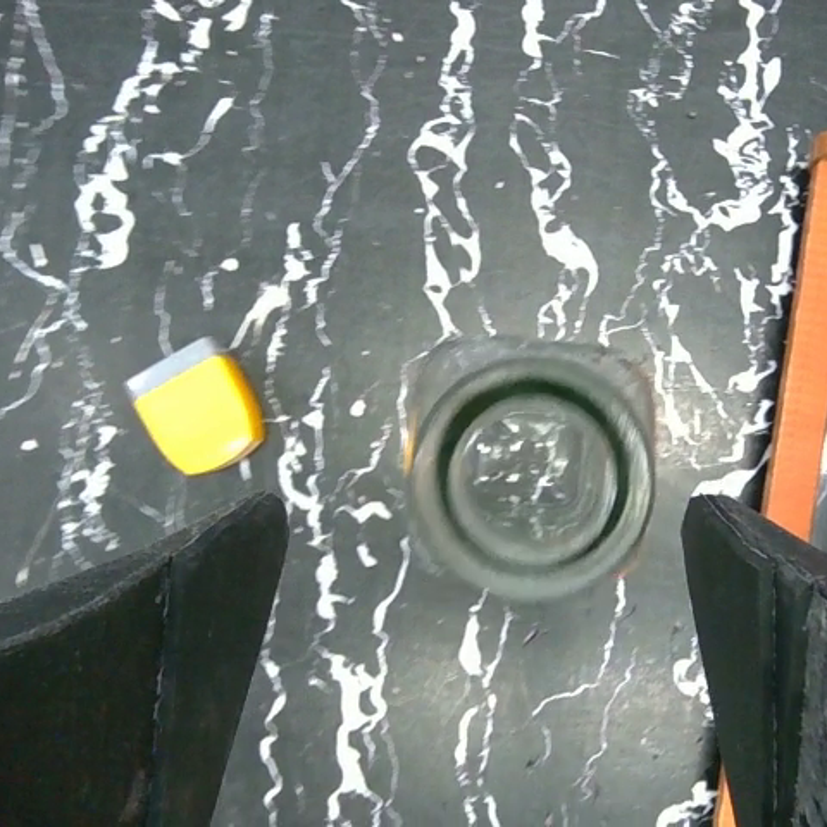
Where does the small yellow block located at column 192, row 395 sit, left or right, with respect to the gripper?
left
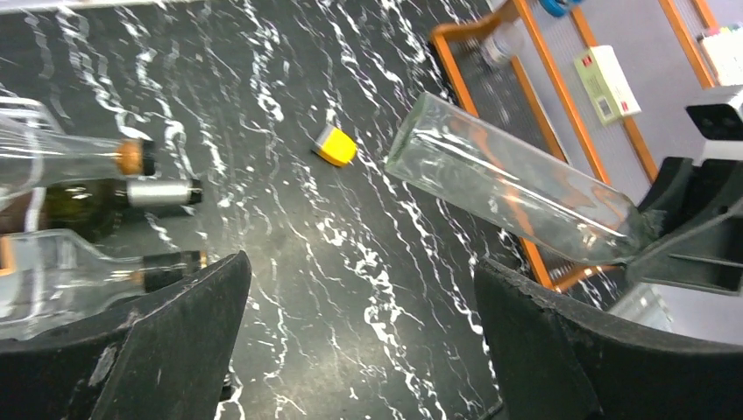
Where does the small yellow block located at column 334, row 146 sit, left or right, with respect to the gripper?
left
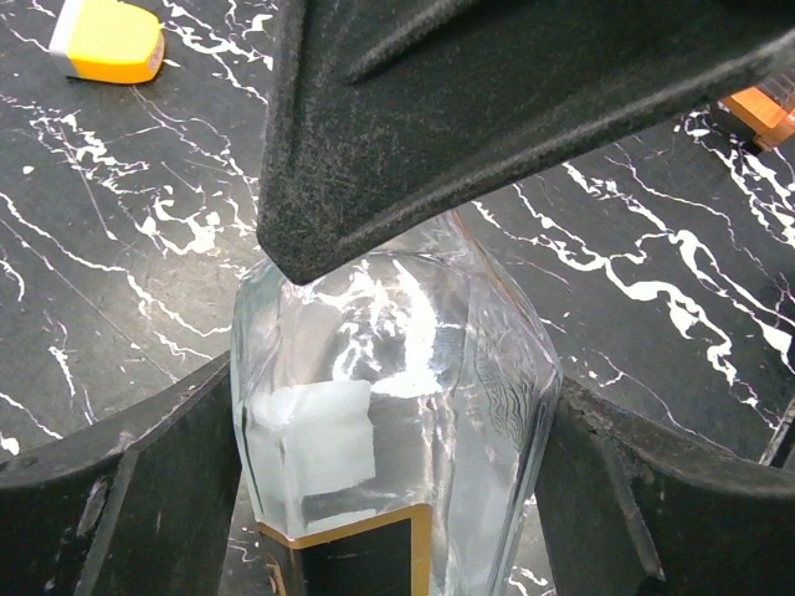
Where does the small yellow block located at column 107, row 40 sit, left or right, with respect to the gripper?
left
